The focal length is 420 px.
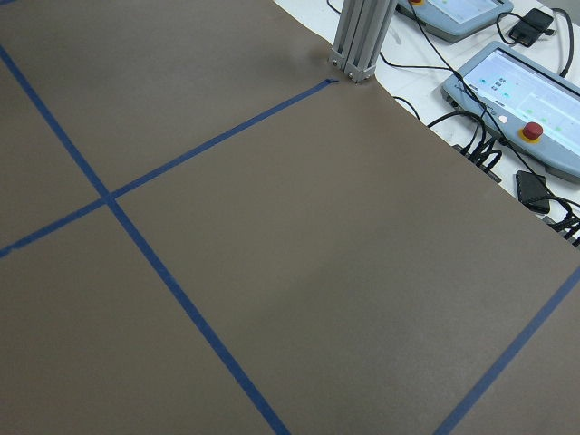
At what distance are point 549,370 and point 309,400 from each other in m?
0.248

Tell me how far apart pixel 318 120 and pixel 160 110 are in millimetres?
207

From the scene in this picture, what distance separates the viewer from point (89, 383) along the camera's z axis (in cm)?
36.4

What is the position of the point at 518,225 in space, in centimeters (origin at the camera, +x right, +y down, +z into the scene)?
(27.9, 1.1, 51.2)

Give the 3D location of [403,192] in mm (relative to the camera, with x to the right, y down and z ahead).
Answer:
(139, -29, 518)

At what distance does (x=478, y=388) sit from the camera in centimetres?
40.3

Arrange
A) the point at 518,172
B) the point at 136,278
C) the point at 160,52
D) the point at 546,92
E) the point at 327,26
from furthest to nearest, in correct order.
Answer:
the point at 327,26, the point at 546,92, the point at 518,172, the point at 160,52, the point at 136,278

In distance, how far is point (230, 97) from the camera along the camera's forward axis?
569mm

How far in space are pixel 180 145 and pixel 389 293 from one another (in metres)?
0.301

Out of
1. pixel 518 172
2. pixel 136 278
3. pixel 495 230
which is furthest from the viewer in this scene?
pixel 518 172

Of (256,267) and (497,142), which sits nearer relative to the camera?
(256,267)

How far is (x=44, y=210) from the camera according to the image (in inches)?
17.59

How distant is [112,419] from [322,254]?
24.9 centimetres

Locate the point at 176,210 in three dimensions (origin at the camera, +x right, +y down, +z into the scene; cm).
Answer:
(-12.8, -0.6, 46.6)

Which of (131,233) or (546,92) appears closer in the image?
(131,233)

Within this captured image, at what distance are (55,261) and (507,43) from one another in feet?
3.050

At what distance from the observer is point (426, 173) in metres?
0.538

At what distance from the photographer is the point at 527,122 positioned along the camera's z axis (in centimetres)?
69.1

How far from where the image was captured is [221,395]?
14.65 inches

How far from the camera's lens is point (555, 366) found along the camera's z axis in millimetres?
423

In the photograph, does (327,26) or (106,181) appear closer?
(106,181)

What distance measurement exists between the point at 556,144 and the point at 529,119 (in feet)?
0.212

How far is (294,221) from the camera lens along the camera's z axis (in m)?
0.477
